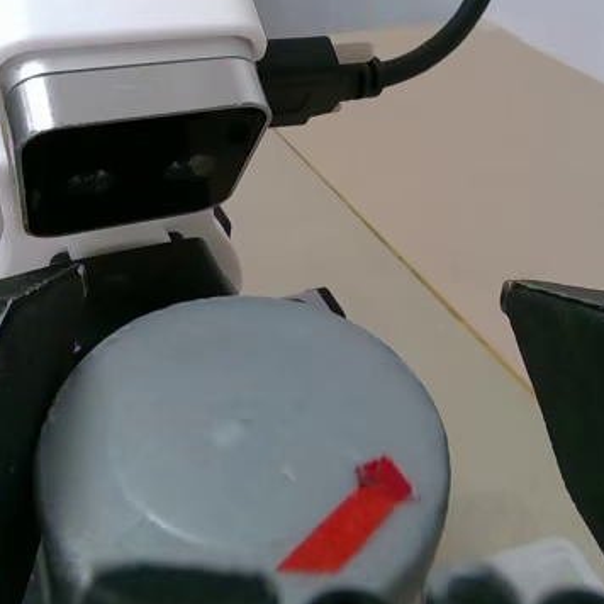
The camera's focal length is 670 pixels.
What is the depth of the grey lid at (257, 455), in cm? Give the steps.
Real span ≈ 4.6 cm
Endpoints: (45, 428), (449, 481)
Span in the image = √((449 - 45)² + (481 - 428)²) = 407 px
Depth = focal length · real span / span in the image = 670 · 4.6 / 407 = 7.6 cm
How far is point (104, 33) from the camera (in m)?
0.103
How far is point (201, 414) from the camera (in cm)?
7.9
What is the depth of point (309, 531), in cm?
6.9
